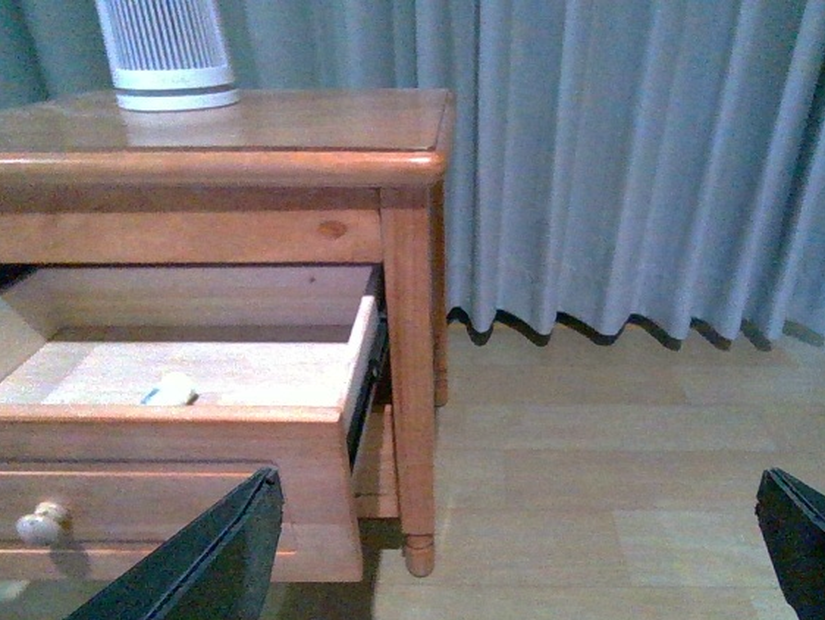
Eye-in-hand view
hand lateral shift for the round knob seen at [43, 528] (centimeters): 25.9 to the left
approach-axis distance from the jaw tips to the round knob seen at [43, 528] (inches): 6.6
